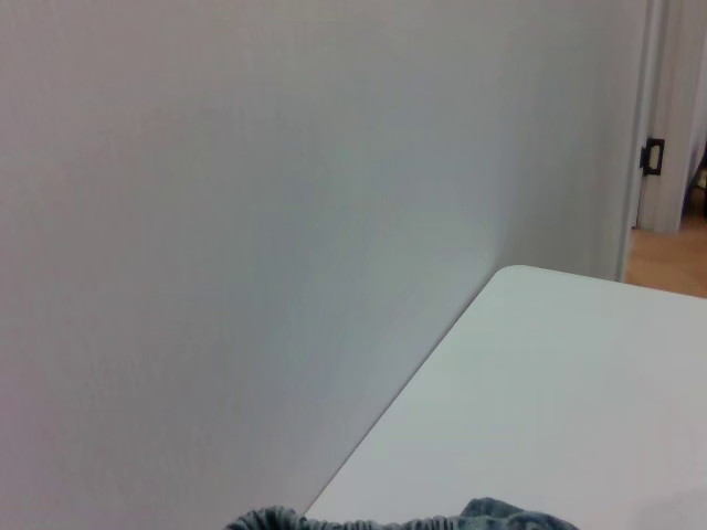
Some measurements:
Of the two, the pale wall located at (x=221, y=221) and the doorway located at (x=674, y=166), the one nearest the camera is the pale wall.
